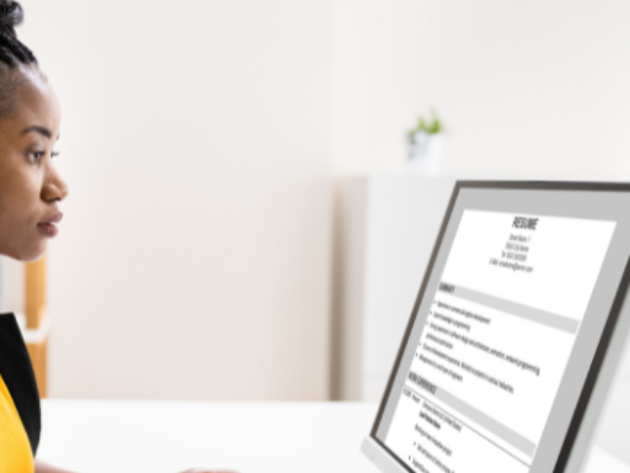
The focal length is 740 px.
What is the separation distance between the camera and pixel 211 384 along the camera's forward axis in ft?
7.95

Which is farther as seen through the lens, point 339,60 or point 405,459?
point 339,60

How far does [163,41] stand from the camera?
2303 mm

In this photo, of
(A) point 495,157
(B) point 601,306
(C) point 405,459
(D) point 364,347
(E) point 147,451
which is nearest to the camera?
(B) point 601,306

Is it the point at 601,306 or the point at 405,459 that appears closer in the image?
the point at 601,306

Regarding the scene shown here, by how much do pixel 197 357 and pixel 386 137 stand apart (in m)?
1.01

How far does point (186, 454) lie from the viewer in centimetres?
101

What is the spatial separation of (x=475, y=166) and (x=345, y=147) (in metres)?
0.48

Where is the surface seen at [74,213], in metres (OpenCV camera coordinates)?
(-0.76, -0.07, 2.29)

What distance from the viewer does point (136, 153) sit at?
231 cm

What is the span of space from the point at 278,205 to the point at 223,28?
59 centimetres

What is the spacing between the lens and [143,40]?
2.29 m

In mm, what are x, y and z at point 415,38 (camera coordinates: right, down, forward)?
(341, -686, 2658)

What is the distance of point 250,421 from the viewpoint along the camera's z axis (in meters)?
1.18

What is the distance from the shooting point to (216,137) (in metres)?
2.36

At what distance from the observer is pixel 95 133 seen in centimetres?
228

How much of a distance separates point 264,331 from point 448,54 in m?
1.16

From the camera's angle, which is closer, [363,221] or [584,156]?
[363,221]

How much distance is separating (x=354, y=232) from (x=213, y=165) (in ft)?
1.64

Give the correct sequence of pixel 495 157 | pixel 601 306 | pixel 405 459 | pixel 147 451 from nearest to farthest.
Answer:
1. pixel 601 306
2. pixel 405 459
3. pixel 147 451
4. pixel 495 157

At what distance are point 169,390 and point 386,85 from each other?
128 cm

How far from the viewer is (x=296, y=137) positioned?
2398mm

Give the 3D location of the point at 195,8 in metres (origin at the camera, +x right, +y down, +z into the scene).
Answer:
(-0.38, -0.72, 2.32)
